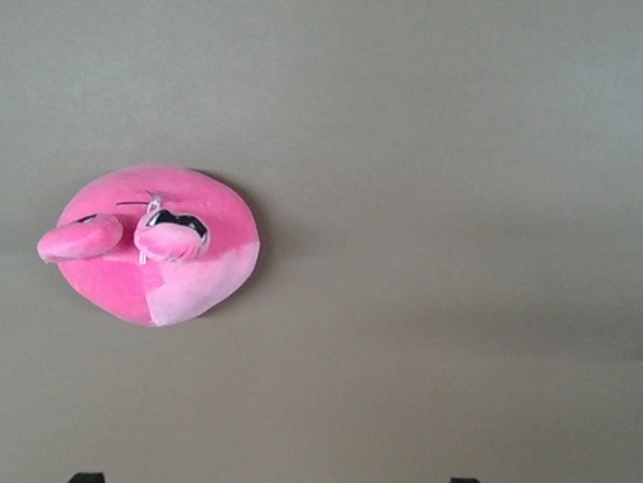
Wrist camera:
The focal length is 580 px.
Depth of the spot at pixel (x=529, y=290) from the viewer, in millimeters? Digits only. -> 599
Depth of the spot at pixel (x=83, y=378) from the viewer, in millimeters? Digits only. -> 644
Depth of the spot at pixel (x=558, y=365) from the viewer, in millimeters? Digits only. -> 609
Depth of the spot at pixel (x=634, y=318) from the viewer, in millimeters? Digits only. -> 598
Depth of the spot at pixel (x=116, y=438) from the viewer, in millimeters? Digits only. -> 654
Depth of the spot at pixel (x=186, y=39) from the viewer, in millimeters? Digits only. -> 580
